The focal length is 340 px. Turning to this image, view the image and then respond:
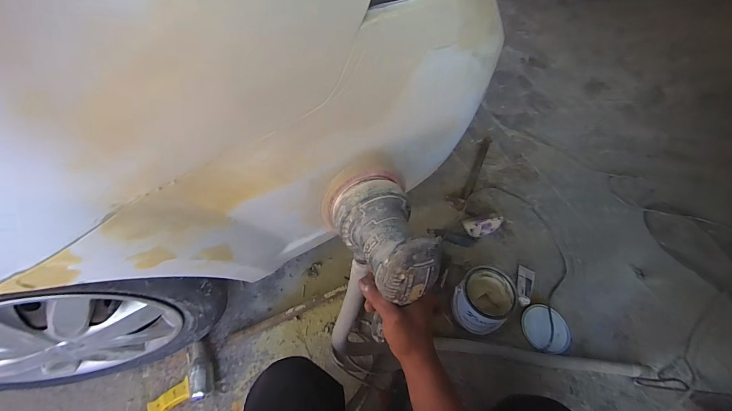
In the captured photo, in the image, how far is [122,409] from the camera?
0.818 m

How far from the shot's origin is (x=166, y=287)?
596mm

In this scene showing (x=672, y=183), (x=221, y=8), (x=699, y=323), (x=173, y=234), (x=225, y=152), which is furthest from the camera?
(x=672, y=183)

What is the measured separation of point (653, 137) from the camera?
152.3 cm

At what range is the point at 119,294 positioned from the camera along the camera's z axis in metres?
0.561

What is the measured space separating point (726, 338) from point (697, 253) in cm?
29.2

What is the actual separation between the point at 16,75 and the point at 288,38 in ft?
0.713

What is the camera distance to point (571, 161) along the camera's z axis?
135.8 cm

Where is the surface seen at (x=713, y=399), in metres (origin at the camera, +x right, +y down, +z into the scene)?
(0.916, 0.512, 0.890)

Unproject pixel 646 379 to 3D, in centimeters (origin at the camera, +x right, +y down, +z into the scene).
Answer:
(77.5, 48.2, 93.4)

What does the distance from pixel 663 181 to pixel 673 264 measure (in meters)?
0.459

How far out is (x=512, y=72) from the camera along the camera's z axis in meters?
1.781

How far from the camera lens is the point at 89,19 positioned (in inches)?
10.10

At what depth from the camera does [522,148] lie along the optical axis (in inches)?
56.40

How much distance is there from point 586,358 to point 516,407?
0.578m

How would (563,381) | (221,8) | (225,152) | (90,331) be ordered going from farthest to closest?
(563,381)
(90,331)
(225,152)
(221,8)

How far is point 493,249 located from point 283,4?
3.408ft

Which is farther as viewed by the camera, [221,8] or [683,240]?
[683,240]

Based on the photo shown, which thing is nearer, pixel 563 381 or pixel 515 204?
pixel 563 381

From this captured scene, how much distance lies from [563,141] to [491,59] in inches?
44.66

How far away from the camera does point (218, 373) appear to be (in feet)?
2.863

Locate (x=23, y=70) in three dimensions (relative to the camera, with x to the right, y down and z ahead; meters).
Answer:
(-0.270, -0.106, 0.266)

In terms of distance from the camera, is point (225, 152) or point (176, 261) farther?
point (176, 261)
